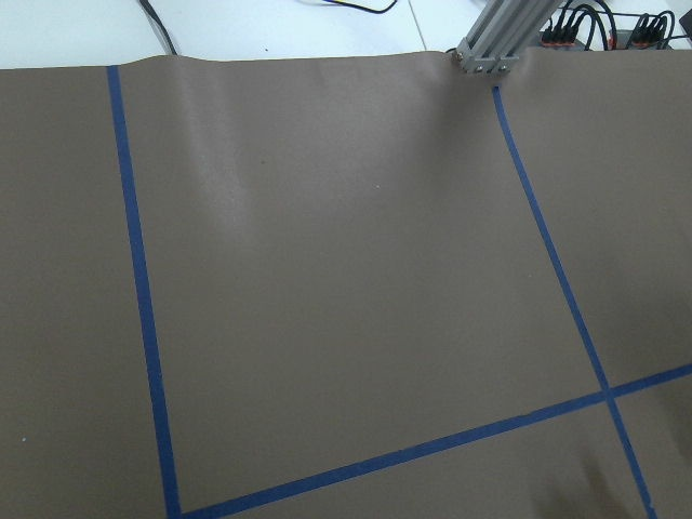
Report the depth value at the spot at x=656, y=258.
around 55.6 cm

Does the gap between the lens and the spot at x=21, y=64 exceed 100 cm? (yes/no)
no

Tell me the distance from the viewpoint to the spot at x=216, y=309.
around 42.0 cm

